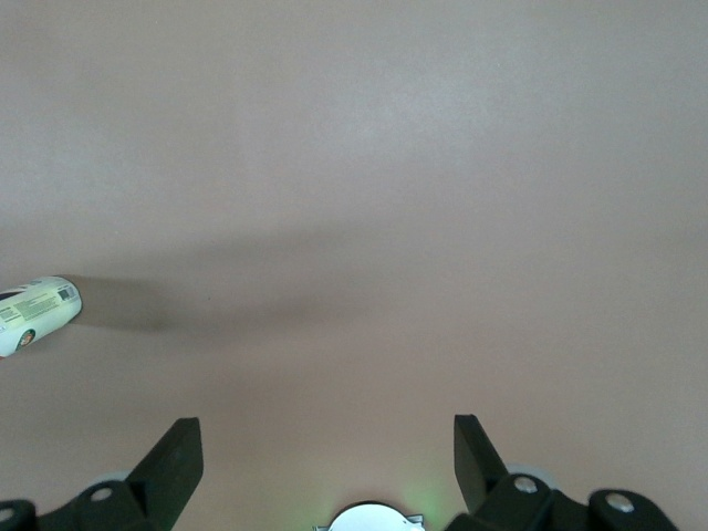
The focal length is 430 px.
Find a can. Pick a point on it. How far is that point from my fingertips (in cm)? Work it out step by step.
Where the fingertips would meet: at (328, 423), depth ≈ 16.4 cm
Can: at (39, 311), depth ≈ 53.4 cm
Forward = object depth - fingertip depth = 53.4 - 16.4 = 37.0 cm
Right of the fingertips ≈ -38.9 cm
Down from the fingertips ≈ -0.4 cm
Distance = sqrt(forward^2 + right^2 + down^2) = sqrt(37.0^2 + (-38.9)^2 + (-0.4)^2) = 53.7 cm
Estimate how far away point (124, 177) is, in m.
0.582
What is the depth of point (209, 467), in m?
0.692
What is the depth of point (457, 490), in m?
0.712
